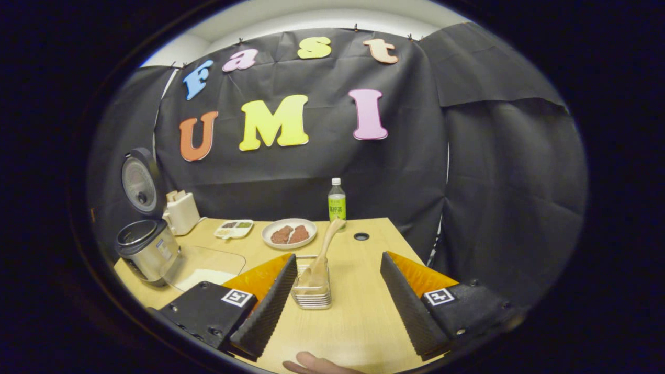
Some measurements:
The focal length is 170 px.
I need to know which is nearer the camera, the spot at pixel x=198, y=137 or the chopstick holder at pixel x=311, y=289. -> the chopstick holder at pixel x=311, y=289
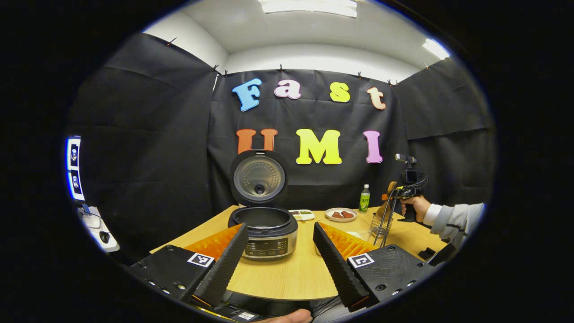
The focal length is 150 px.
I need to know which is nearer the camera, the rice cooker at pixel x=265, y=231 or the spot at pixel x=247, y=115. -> the rice cooker at pixel x=265, y=231
